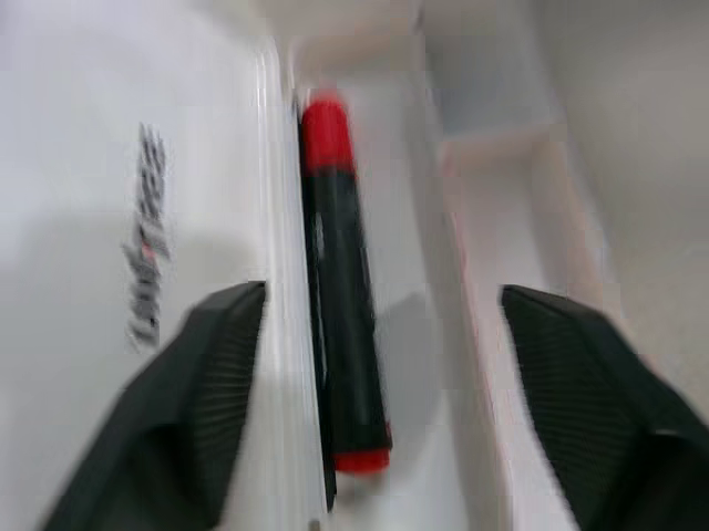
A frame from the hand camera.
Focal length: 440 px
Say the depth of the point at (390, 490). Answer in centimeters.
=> That's 12 centimeters.
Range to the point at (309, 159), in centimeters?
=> Close to 14 centimeters.
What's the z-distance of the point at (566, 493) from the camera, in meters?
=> The depth is 0.07 meters.
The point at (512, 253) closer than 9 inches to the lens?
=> yes
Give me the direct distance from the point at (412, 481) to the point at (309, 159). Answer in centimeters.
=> About 10 centimeters apart.
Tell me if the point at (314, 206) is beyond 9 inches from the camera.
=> no
